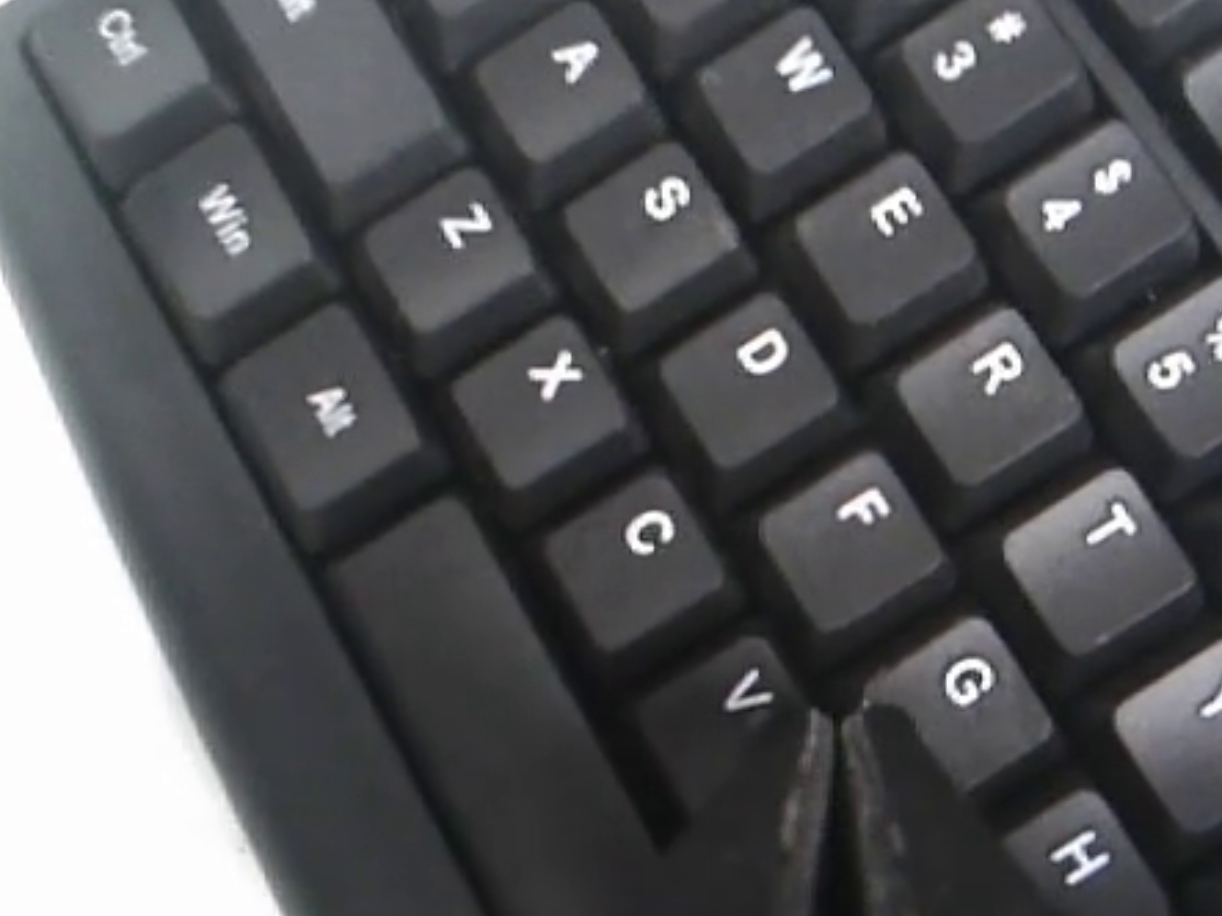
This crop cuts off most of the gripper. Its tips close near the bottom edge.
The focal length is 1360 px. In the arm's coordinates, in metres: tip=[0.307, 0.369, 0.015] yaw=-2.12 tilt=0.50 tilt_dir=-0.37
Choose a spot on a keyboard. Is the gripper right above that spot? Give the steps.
Keyboard: pixel (619, 329)
Where the gripper would land: (839, 867)
Offset right in the picture ≈ -0.024 m
Offset up in the picture ≈ 0.052 m
Picture right, in the arm's axes = (cos(yaw), sin(yaw)) = (cos(-2.12), sin(-2.12)) = (-0.522, -0.853)
Picture up, in the arm's axes = (-sin(yaw), cos(yaw)) = (0.853, -0.522)
Move = offset right * picture right + offset up * picture up = -0.024 * (-0.522, -0.853) + 0.052 * (0.853, -0.522) = (0.057, -0.007) m
Goal = tip + move = (0.307, 0.369) + (0.057, -0.007) = (0.364, 0.362) m
Length of the move = sqrt(0.057^2 + (-0.007)^2) = 0.057 m
Lined up (within 0.02 m)? 0.057 >= 0.02, so no
